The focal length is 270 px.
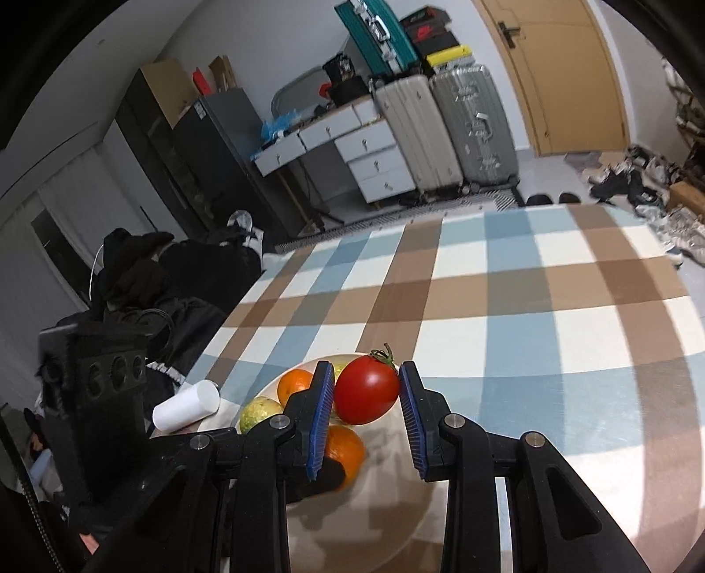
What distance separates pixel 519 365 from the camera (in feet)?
0.697

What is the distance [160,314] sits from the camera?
65.2 cm

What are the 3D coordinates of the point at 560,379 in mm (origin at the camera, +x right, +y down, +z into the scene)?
(167, 64, 181)

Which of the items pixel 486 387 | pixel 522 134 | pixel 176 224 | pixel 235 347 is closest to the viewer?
pixel 486 387

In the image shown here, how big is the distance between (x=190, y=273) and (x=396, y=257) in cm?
71.4

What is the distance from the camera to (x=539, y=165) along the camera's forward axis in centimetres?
180.8

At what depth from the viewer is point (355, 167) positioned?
1.927 meters

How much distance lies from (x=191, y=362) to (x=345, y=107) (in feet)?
6.260

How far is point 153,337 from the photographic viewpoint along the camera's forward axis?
62.9cm

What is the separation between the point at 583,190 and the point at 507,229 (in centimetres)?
172.7

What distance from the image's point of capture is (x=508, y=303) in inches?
10.51

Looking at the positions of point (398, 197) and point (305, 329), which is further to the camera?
point (398, 197)

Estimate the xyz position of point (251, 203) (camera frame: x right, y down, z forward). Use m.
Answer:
(-1.097, -0.981, 2.325)

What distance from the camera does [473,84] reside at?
45.86 inches

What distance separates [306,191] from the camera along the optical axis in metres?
2.745

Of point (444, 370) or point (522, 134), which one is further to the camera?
point (522, 134)

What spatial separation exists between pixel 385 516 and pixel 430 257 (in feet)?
1.105

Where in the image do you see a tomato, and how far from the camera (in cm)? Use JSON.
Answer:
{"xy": [367, 390], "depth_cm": 10.6}
